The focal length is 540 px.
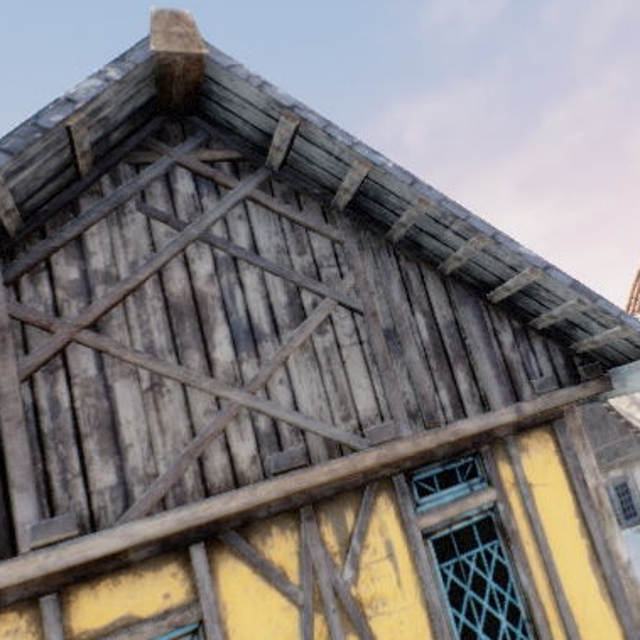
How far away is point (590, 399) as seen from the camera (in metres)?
4.72

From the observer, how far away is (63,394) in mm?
3387

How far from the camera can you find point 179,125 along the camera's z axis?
13.5ft

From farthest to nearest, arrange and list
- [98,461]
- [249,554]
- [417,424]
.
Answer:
[417,424] > [249,554] > [98,461]

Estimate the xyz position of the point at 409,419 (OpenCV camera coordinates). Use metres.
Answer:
(0.67, 0.73, 3.90)

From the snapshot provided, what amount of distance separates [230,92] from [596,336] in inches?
131

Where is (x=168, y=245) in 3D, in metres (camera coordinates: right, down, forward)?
(-0.97, -0.50, 3.78)

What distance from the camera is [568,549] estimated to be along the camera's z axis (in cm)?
419

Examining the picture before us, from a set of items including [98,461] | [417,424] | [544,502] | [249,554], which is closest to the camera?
[98,461]

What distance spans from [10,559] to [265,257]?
2264mm

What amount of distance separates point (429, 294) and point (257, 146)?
1.72 m

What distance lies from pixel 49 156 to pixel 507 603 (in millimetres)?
4285

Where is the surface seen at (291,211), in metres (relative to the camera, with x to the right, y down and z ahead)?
(-0.18, -0.81, 4.11)

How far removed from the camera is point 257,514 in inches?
143

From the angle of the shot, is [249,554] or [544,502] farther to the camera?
[544,502]

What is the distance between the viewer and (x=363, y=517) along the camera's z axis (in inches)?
151

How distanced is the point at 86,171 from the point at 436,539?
3490 millimetres

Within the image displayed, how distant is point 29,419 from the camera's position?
3.31 metres

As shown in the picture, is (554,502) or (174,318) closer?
(174,318)

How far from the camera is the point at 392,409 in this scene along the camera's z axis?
385 cm

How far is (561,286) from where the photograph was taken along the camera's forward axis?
3.87 meters

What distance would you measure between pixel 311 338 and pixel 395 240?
1.06 meters

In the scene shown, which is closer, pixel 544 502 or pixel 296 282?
pixel 296 282
